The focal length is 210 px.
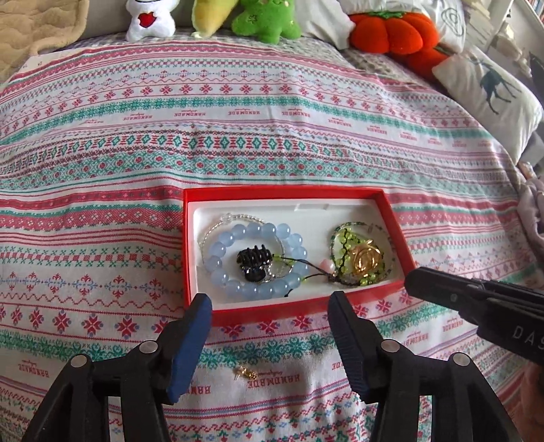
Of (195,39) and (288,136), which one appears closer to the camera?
(288,136)

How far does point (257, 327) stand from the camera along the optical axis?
0.191 m

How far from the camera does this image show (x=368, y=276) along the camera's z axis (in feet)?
0.622

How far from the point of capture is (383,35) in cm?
47.0

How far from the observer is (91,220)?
0.187m

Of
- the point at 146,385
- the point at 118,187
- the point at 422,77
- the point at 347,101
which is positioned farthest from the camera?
the point at 422,77

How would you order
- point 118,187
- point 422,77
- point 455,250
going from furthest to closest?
point 422,77
point 455,250
point 118,187

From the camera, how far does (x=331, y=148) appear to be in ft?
1.013

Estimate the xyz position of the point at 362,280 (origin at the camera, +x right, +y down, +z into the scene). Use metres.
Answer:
(0.072, 0.041, 0.186)

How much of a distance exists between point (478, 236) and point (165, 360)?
46.2 cm

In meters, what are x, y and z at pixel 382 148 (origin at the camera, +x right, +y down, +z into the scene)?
(0.173, -0.126, 0.348)

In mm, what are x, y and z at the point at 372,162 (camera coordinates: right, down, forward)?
(143, -93, 324)

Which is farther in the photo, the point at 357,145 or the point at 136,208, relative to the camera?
the point at 357,145

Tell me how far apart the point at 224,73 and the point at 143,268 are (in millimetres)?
303

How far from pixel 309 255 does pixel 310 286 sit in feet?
0.084

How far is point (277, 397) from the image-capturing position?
165mm

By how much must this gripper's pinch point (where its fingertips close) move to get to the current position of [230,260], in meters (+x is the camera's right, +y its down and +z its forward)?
(-0.030, -0.011, 0.048)

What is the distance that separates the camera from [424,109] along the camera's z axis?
0.402 m

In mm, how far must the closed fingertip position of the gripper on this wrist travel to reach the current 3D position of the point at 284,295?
43

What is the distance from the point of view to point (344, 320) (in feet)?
0.322

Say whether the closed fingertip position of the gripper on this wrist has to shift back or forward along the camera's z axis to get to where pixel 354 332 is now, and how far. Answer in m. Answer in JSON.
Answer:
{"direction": "back", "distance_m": 0.042}

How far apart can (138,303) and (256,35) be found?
21.75 inches

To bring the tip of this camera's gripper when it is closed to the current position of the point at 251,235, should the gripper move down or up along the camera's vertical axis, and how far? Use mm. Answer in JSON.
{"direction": "up", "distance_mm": 29}

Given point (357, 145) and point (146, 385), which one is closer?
point (146, 385)

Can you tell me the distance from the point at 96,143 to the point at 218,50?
25.3 centimetres

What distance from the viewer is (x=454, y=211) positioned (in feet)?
1.063

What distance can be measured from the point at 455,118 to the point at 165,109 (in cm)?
55.5
